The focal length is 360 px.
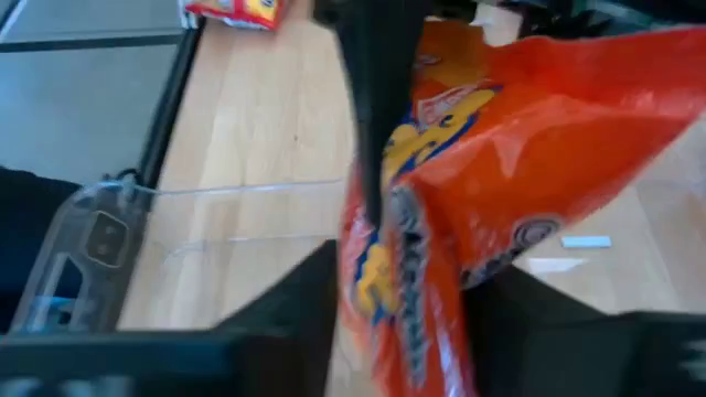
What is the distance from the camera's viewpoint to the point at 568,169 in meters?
0.06

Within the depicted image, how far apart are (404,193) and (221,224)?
30.5 cm

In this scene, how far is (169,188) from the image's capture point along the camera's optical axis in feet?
1.20

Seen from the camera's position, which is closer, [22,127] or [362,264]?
[362,264]

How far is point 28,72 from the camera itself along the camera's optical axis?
5.479 ft

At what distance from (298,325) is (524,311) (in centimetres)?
4.0

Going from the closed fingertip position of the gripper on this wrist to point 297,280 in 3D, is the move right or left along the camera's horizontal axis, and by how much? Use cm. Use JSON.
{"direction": "left", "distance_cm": 2.3}

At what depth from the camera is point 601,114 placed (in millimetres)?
61

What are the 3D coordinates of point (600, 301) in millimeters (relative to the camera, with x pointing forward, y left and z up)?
(285, -198, -83)

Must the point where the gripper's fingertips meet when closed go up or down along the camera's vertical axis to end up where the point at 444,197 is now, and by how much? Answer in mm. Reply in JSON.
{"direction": "up", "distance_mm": 19}

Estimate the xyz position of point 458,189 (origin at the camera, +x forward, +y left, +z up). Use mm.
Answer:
(70, -20, 2)

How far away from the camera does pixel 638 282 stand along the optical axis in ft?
0.95

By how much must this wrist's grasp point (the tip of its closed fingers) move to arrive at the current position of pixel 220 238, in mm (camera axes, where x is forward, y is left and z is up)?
(226, 137, -20)

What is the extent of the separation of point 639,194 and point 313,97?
1.115 feet

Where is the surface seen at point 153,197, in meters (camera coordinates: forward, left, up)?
(0.363, 0.205, 0.000)

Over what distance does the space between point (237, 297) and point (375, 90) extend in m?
0.27

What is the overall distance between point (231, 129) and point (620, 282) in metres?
0.40

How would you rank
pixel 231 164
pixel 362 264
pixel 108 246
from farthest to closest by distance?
1. pixel 231 164
2. pixel 108 246
3. pixel 362 264

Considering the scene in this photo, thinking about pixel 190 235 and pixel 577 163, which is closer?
pixel 577 163

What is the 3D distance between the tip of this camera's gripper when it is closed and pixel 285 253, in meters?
0.23

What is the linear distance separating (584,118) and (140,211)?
0.38m

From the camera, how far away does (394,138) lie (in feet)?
0.28

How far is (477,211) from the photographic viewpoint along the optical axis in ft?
0.23

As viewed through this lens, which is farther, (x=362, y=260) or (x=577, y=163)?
(x=362, y=260)

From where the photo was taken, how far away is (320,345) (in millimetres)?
76

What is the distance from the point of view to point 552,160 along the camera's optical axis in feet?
0.21

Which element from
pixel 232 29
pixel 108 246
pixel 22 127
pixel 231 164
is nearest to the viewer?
pixel 108 246
